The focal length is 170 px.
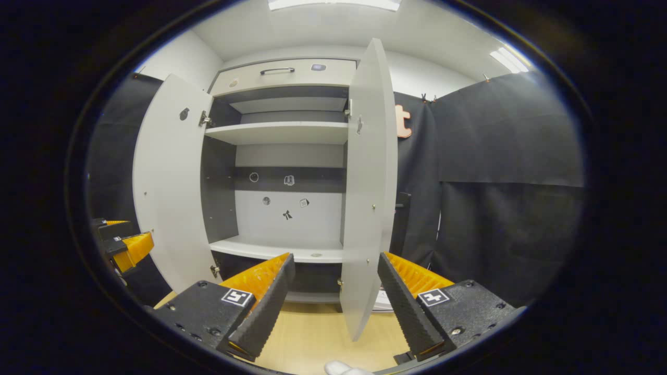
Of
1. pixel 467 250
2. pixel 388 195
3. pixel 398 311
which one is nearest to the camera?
pixel 398 311

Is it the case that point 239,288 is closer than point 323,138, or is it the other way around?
point 239,288

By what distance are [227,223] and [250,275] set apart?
0.661 metres

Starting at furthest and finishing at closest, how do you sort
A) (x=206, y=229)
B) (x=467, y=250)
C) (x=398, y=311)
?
(x=467, y=250)
(x=206, y=229)
(x=398, y=311)

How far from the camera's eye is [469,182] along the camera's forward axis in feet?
2.355

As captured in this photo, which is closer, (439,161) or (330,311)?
(330,311)

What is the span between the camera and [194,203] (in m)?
0.400

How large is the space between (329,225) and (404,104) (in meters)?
0.955

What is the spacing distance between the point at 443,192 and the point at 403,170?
12.78 inches

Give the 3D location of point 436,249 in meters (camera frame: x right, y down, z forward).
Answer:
(0.683, 0.438, 0.907)

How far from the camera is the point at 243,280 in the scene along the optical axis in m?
0.085

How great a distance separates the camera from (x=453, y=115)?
765 millimetres

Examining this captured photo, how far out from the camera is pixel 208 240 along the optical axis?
17.88 inches

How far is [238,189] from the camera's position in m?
0.681

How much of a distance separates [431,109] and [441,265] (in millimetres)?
1209

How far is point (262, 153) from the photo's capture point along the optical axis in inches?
26.86

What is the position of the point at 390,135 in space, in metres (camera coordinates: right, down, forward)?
(0.062, -0.070, 0.167)

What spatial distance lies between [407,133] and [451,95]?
520 millimetres

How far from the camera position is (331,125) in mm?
459

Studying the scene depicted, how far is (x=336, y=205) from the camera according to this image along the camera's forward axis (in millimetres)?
739

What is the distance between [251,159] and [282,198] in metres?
0.252

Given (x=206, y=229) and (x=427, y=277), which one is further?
(x=206, y=229)

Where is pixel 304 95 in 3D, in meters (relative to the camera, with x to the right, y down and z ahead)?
(-0.110, -0.402, 0.516)
